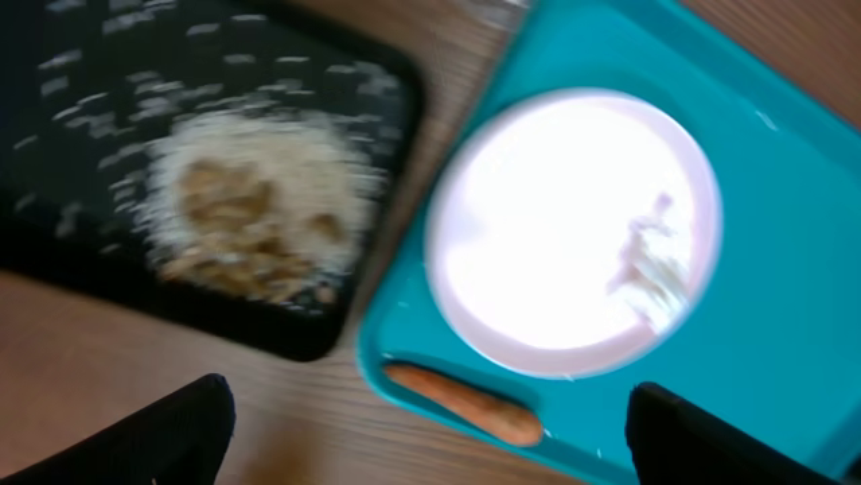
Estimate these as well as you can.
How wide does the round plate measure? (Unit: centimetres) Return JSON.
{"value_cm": 19.1}
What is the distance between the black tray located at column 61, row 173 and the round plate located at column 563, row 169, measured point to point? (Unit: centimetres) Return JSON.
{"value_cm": 30.3}
